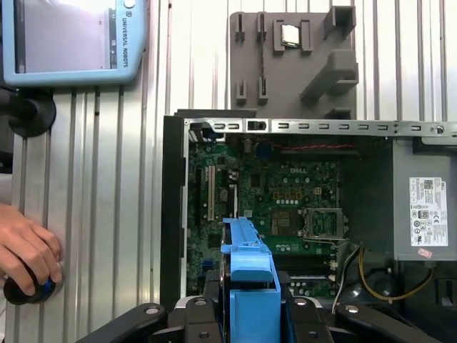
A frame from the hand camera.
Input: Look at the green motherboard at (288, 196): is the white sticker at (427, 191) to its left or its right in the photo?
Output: Right.
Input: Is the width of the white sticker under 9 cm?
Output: Yes.
